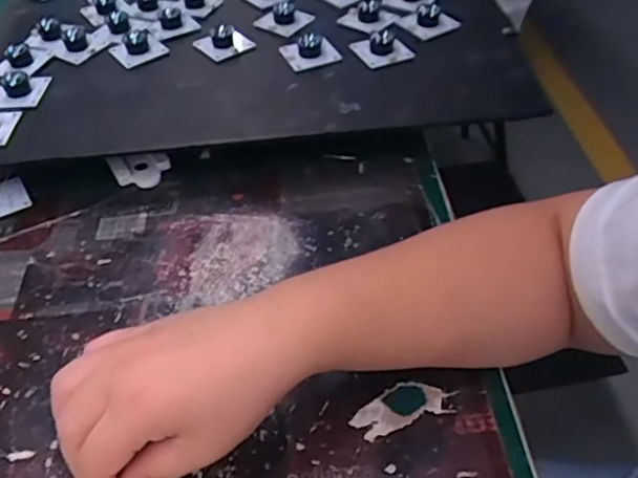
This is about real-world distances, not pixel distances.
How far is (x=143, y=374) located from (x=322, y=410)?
4.58 inches

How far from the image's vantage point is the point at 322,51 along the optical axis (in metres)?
0.53

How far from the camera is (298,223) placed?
0.44m

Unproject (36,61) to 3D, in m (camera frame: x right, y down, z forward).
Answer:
(-0.257, -0.162, 0.545)

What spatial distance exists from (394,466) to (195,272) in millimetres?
185

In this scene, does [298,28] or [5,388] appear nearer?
[5,388]

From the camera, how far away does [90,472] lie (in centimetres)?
25.9

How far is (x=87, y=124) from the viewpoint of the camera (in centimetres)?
46.1

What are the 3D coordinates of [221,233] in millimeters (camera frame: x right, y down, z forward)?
(-70, -4, 434)

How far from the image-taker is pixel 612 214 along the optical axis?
0.30 m

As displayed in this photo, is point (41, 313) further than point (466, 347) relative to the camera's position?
Yes

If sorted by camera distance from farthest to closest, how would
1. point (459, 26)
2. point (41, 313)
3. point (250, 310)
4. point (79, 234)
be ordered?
point (459, 26)
point (79, 234)
point (41, 313)
point (250, 310)

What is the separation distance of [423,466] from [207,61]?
15.29 inches

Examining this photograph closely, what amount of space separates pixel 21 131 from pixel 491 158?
919 mm

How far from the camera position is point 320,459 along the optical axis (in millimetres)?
315

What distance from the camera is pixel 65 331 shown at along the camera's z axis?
1.252 feet

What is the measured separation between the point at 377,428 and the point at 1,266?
28.6cm

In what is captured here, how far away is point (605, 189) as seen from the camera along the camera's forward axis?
0.32 metres

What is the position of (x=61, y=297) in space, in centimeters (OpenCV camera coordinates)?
(-17.3, 3.9, 40.2)

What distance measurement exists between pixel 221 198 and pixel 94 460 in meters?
0.24

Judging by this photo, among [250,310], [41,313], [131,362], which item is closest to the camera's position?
[131,362]

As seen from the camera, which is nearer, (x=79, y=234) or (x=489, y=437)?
(x=489, y=437)

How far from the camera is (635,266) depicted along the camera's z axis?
0.922ft
